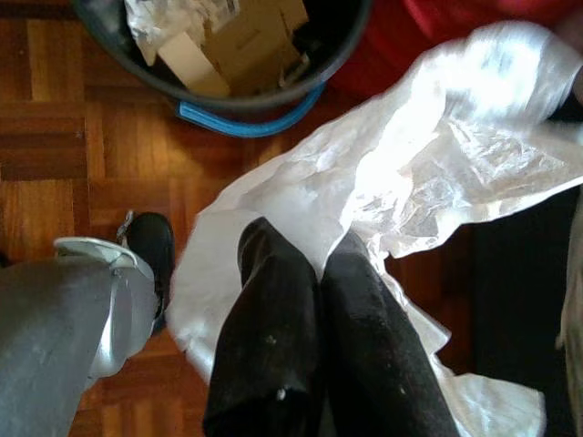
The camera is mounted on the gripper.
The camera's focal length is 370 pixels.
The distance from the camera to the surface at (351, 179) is 8.1cm.
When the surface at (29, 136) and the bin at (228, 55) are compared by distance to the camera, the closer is the bin at (228, 55).
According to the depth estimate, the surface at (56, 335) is 17.2cm from the camera.
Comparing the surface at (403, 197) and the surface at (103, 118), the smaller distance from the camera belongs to the surface at (403, 197).
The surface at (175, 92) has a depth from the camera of 36.5cm.
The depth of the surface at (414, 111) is 10.6cm.
